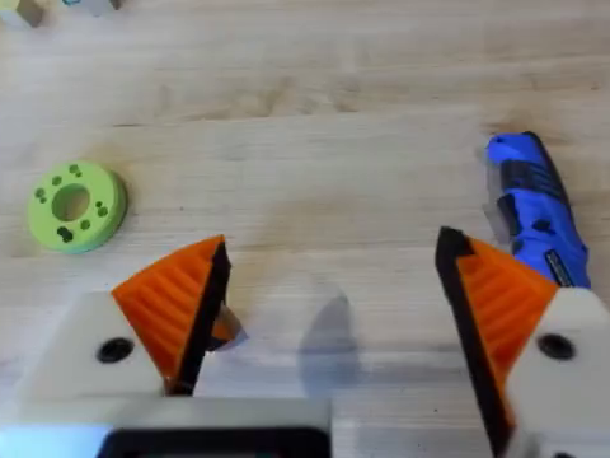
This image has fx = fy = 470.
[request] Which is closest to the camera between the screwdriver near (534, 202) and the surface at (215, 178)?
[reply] screwdriver near (534, 202)
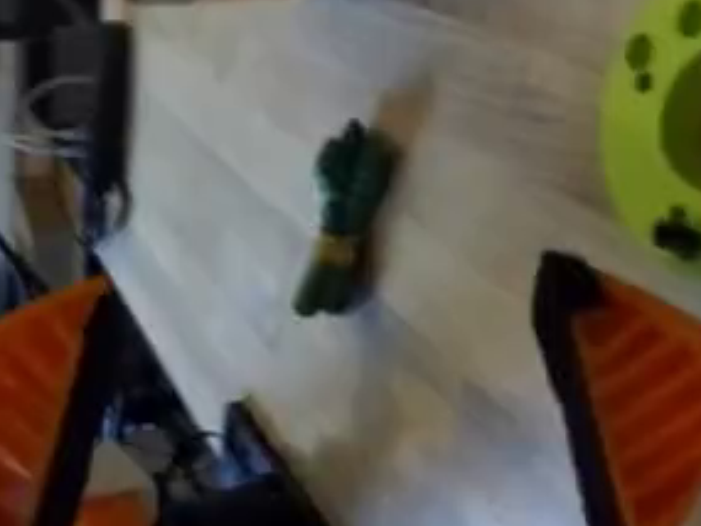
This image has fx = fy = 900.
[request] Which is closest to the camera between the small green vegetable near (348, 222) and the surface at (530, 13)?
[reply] surface at (530, 13)
